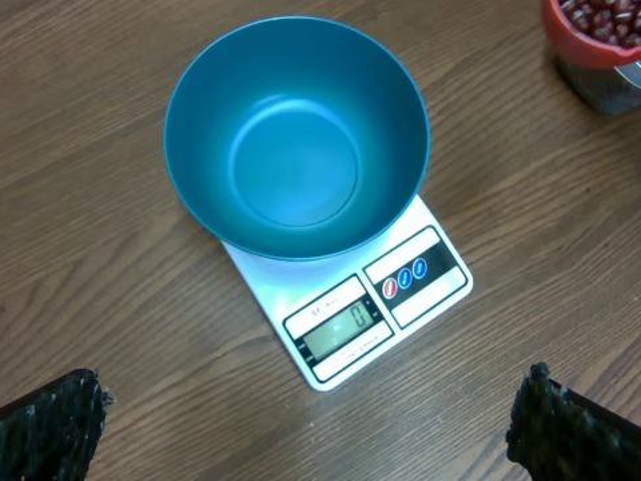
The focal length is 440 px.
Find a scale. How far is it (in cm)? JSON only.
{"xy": [347, 302], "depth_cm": 32.9}
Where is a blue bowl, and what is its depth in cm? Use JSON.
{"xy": [297, 122], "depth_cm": 34.3}
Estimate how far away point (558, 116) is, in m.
0.402
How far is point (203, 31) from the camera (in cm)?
40.8
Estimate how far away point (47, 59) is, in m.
0.393
